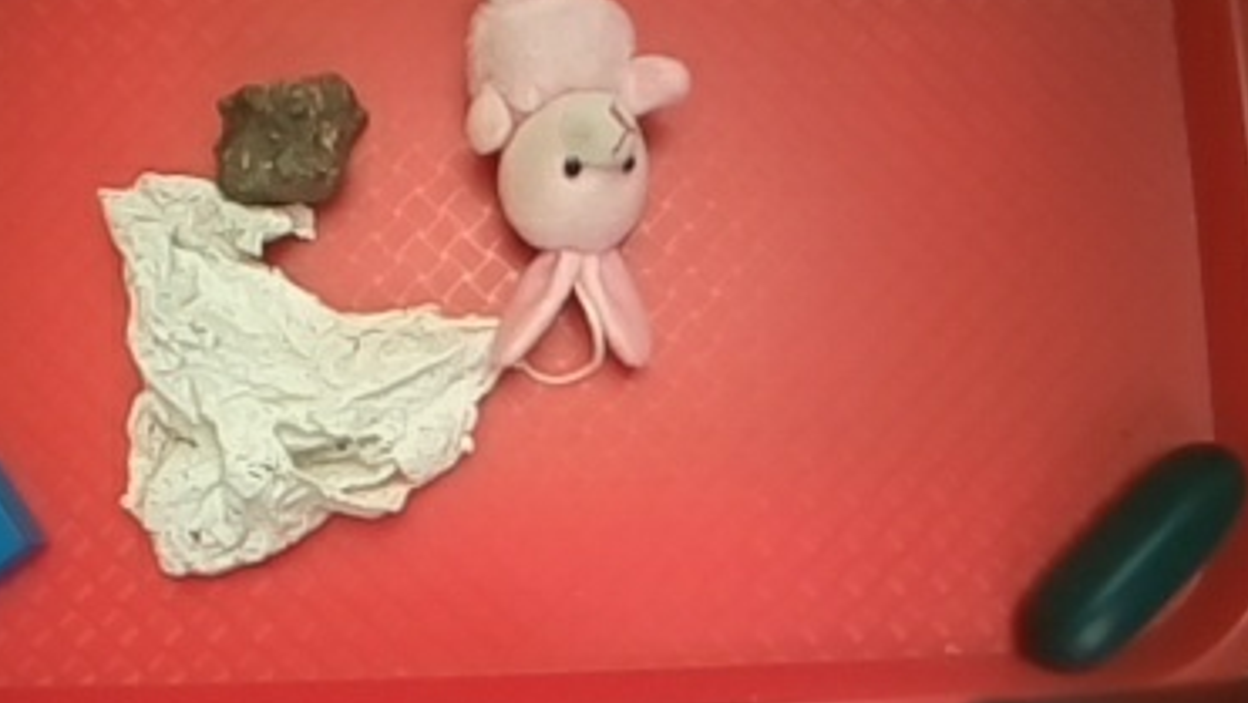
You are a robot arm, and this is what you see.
Question: To bring the plastic pickle to the pink plush bunny, should the robot move it toward the left or the right side of the image? Format: JSON
Answer: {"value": "left"}

Question: With respect to the picture, does the plastic pickle head down or up to reach the pink plush bunny? Format: JSON
Answer: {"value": "up"}

Question: Is the plastic pickle wider than what fits between fingers that open to 14 millimetres? Format: JSON
Answer: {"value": true}

